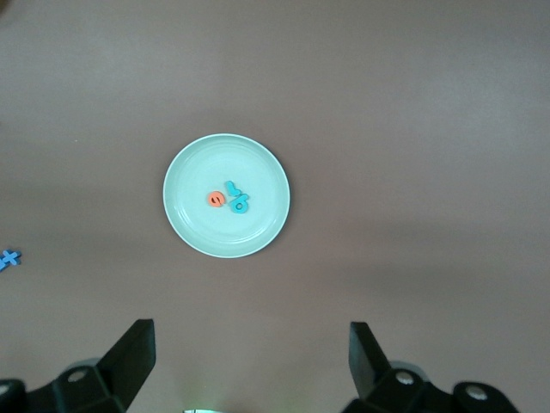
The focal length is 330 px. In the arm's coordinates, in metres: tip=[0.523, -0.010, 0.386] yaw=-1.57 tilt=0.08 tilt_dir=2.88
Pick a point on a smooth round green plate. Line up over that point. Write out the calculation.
Smooth round green plate: at (215, 159)
Spot straight below the gripper: (272, 198)
Error right in the picture ~ -0.090 m
Error up in the picture ~ 0.064 m
Picture right, in the arm's axes = (cos(yaw), sin(yaw)) = (cos(-1.57), sin(-1.57)) = (0.001, -1.000)
Picture up, in the arm's axes = (-sin(yaw), cos(yaw)) = (1.000, 0.001)
Move = error right * picture right + error up * picture up = -0.090 * (0.001, -1.000) + 0.064 * (1.000, 0.001) = (0.064, 0.090) m
Target = tip + move = (0.523, -0.010) + (0.064, 0.090) = (0.587, 0.080) m
Length of the move = sqrt(0.064**2 + 0.090**2) = 0.110 m
Already lined up (within 0.02 m)? 0.110 >= 0.02, so no
